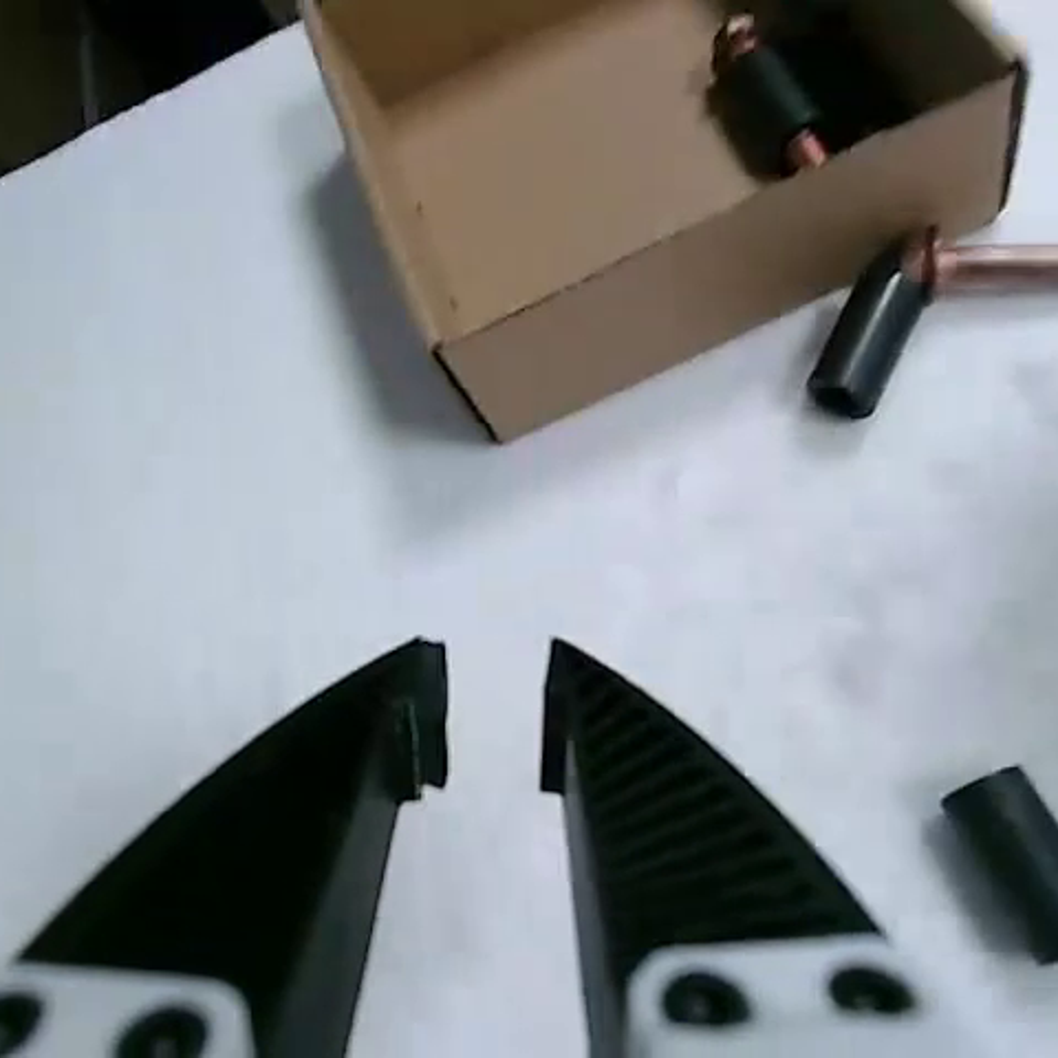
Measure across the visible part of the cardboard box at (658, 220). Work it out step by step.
True span ≈ 16.1 cm
Edge pixels: (378, 220), (986, 220)
Span in pixels = 986 − 378 = 608 px
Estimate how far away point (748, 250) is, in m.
0.247
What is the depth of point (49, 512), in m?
0.332
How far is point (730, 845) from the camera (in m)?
0.096
